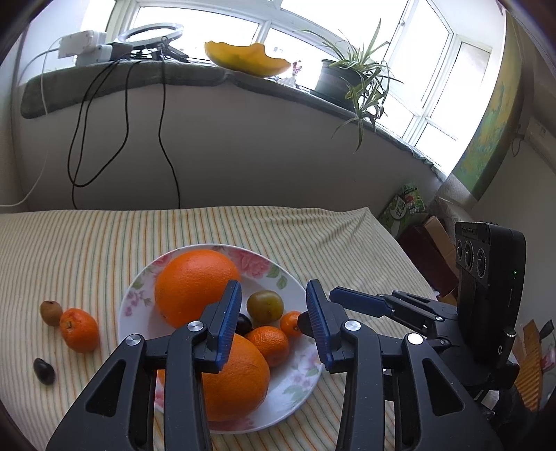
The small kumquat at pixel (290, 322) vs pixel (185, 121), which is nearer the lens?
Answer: small kumquat at pixel (290, 322)
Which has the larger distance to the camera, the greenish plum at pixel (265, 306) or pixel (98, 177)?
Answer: pixel (98, 177)
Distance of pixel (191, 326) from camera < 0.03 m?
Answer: no
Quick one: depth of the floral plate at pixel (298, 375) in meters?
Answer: 0.149
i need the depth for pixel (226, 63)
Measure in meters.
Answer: 0.301
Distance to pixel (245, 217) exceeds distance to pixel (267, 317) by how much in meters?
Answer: 0.141
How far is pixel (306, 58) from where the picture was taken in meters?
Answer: 0.913
